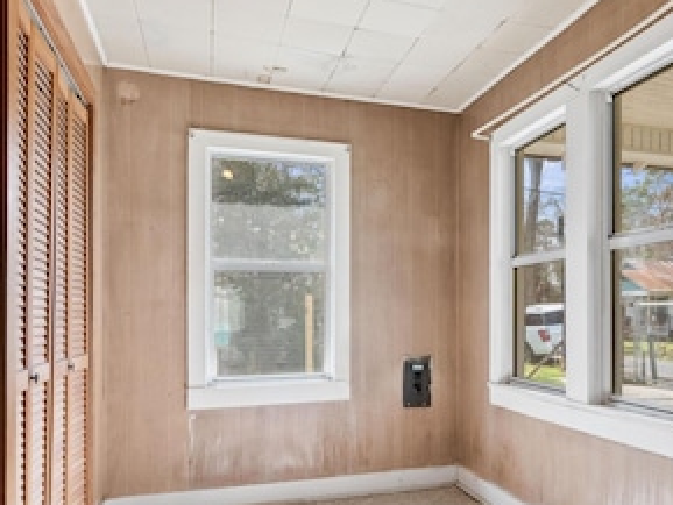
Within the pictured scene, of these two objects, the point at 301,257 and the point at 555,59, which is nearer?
the point at 555,59

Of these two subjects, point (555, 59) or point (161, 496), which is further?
point (161, 496)

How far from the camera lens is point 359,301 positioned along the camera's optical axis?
4.40m

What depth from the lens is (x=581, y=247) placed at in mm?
2946

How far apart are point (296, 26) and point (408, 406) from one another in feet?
8.08

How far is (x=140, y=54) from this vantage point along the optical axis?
408 centimetres

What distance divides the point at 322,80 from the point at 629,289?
7.83ft

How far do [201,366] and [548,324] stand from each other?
215 cm

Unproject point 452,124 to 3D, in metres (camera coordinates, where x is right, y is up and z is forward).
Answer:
(0.87, 0.92, 4.66)

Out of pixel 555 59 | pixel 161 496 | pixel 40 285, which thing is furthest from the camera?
pixel 161 496

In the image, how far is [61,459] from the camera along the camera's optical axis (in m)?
2.98

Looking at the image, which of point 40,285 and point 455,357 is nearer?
point 40,285

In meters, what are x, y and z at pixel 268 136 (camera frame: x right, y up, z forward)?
(-0.38, 0.73, 4.41)

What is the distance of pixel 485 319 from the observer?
406cm

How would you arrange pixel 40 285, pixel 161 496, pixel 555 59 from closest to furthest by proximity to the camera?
1. pixel 40 285
2. pixel 555 59
3. pixel 161 496

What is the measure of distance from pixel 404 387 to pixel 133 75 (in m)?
2.57

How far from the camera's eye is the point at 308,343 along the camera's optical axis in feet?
14.5

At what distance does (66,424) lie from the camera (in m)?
3.11

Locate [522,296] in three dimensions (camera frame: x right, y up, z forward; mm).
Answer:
(1162, -272, 3811)

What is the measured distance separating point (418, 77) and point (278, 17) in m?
1.02

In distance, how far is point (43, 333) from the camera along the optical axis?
2.67 meters

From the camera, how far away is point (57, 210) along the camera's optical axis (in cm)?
292

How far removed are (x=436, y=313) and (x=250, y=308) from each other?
1260 mm
